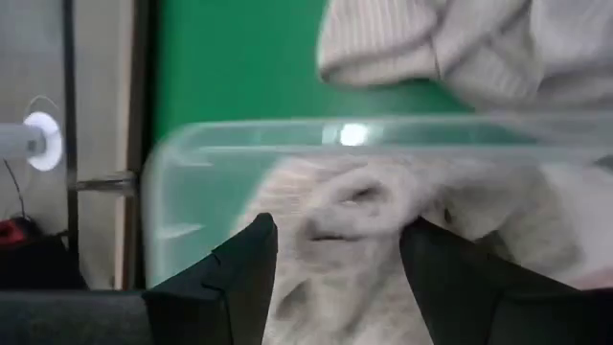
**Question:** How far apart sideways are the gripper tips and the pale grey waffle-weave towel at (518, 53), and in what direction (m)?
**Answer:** 0.116 to the right

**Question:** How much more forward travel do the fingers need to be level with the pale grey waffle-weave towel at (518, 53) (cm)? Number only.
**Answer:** 10.3

